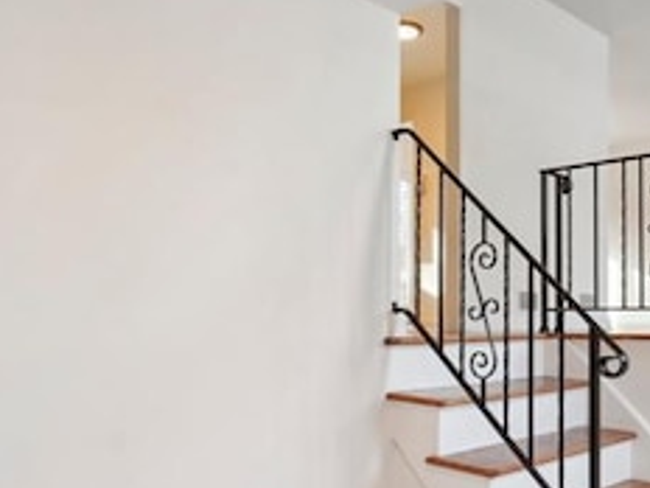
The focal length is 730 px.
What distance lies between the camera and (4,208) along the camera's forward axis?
2.06 m

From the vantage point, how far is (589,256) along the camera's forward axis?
16.2ft

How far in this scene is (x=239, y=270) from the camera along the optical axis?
2.49m

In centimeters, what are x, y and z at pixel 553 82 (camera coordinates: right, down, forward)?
(141, -96, 434)

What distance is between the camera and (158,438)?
2.25 m

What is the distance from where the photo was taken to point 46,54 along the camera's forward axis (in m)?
2.16

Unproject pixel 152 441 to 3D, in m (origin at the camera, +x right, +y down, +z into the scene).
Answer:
(-0.48, 0.59, 2.24)

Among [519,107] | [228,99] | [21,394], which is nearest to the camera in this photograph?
[21,394]

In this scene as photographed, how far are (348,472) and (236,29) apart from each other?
5.25 ft

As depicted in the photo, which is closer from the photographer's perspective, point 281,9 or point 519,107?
point 281,9

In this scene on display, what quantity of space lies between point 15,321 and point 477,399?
4.89ft

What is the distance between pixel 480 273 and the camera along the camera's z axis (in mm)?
3806

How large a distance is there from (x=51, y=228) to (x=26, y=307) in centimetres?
22

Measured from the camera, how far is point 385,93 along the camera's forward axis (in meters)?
3.01

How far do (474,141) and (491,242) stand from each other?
540mm

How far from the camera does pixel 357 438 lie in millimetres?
2763

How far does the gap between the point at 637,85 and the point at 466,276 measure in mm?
3141

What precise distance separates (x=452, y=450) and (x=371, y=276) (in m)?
0.75

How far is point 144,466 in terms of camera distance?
2.22 m

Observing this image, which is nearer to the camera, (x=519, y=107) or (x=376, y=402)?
(x=376, y=402)

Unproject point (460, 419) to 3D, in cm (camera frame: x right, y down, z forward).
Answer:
(55, 69, 275)

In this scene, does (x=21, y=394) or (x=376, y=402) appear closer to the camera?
(x=21, y=394)

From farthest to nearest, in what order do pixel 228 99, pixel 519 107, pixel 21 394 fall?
pixel 519 107 > pixel 228 99 > pixel 21 394
